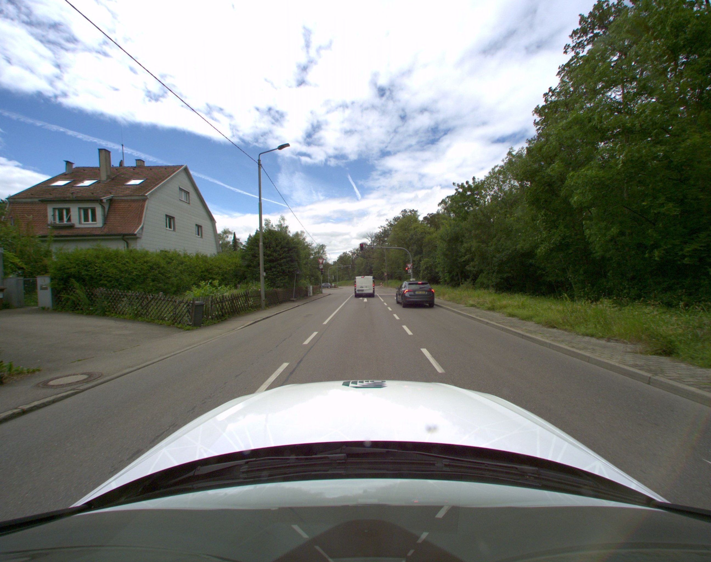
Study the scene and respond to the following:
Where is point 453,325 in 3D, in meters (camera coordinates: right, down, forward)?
(3.14, 1.52, 9.00)

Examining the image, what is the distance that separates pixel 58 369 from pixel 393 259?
5792cm

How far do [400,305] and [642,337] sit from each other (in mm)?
11525

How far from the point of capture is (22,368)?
4836 millimetres

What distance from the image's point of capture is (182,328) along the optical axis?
9.24 m

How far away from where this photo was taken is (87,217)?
19561 millimetres

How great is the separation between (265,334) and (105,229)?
19064 mm

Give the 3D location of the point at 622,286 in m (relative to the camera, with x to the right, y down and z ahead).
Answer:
(11.88, 0.32, 12.06)

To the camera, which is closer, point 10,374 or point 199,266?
point 10,374

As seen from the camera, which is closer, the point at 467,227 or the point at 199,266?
the point at 199,266

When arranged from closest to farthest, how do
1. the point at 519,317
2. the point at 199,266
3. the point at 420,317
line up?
the point at 519,317 < the point at 420,317 < the point at 199,266

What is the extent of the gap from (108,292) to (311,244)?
26881 millimetres

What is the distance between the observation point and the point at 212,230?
29236 millimetres

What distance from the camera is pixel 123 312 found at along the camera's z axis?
10452 millimetres

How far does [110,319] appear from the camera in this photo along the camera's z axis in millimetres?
10103

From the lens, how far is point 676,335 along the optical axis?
459 cm

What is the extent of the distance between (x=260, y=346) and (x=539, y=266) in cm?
2169

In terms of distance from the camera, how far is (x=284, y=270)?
19691 millimetres

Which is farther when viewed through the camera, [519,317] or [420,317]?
[420,317]

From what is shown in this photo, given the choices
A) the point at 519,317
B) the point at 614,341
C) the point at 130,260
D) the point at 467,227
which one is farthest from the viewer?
the point at 467,227

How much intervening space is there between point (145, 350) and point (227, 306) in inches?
193

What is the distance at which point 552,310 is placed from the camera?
820cm

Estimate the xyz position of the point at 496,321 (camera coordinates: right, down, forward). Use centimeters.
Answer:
(457, 137, 890)
